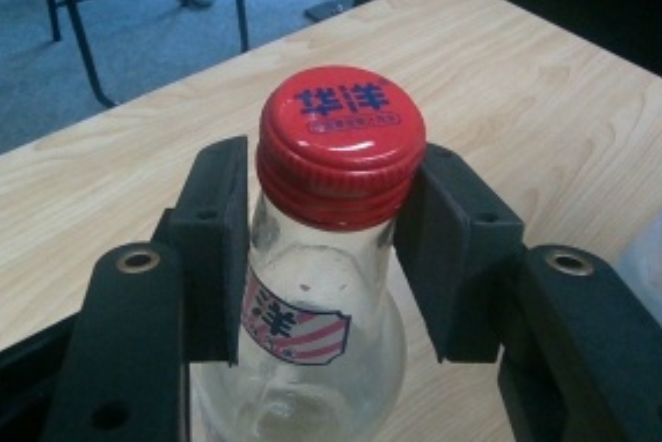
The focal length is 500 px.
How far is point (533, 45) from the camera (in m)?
0.484
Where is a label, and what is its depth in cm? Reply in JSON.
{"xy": [304, 334], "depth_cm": 9.7}
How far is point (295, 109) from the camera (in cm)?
8.7
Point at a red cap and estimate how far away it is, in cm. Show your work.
Location: (341, 149)
Edge pixels: (261, 122), (413, 173)
Span in pixels = √((413 - 261)² + (173 - 122)²) = 160 px
Physical span ≈ 2.7 cm
Distance = focal length · physical span / span in pixels = 500 · 2.7 / 160 = 8.4 cm
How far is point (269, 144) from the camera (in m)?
0.085
